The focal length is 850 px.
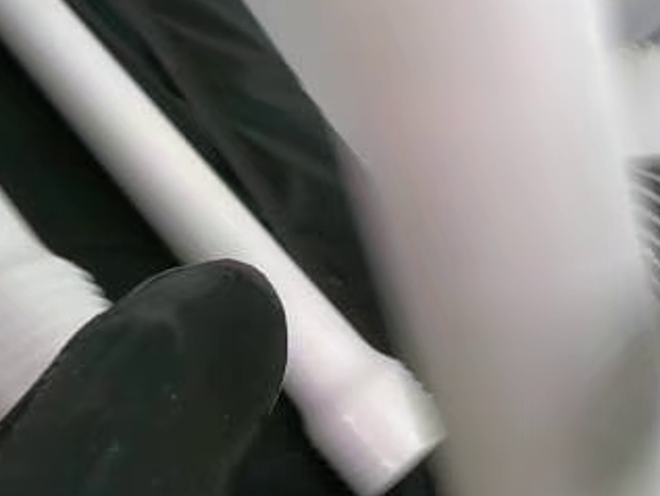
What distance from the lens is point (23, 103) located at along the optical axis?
36.6 cm

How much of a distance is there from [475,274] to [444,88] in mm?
20

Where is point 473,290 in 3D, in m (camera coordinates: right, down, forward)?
(0.016, 0.005, 0.091)

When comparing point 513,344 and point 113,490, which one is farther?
point 513,344

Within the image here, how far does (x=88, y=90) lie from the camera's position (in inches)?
14.24

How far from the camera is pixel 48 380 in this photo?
0.073 metres

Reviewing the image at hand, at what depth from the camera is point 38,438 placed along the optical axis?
2.60 inches

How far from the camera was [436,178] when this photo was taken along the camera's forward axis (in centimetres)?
9.0

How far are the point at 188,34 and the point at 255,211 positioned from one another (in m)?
0.157

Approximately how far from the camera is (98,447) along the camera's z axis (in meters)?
0.065

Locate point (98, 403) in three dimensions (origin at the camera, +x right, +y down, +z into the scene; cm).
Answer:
(-1.8, 1.2, 6.9)

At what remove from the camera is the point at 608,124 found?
0.088 meters

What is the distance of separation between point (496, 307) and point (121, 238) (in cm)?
27.4

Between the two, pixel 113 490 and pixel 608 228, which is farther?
pixel 608 228

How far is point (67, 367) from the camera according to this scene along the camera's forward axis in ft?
0.243

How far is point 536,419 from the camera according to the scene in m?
0.092

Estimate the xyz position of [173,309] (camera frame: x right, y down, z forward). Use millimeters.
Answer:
(-14, 6, 83)

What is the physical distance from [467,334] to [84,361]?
40mm
